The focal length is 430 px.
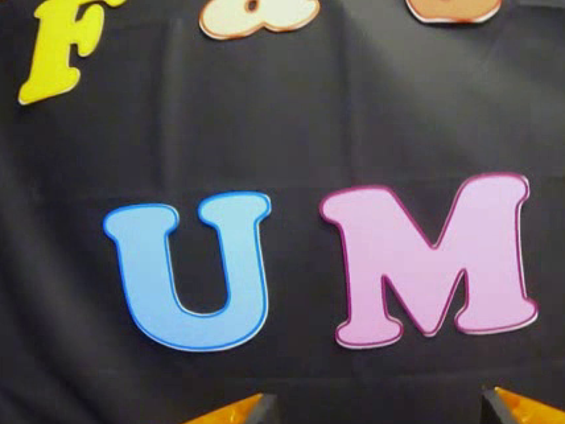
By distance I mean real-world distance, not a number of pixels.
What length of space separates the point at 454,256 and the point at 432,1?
0.570m

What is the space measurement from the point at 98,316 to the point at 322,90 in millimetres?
675

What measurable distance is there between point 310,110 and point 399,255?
328mm

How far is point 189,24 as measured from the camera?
0.804 m

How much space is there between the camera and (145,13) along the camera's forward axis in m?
0.832

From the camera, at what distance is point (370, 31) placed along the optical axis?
717mm

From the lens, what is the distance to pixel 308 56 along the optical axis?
0.745 meters

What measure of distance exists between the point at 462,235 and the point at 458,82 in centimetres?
31.7

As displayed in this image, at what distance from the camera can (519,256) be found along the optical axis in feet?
2.092

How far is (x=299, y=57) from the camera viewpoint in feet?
2.456

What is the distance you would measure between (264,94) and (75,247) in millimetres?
525

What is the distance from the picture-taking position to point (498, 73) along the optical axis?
670 mm

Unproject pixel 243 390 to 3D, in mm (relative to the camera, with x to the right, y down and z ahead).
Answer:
(-89, 375, 728)

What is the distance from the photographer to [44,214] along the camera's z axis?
84.3 centimetres

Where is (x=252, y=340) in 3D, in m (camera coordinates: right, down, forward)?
(-0.061, 0.259, 0.729)

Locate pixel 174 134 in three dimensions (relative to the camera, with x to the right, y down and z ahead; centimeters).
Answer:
(-21.0, -16.5, 78.3)

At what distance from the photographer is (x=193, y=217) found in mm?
768

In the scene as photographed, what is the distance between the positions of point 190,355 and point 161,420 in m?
0.202
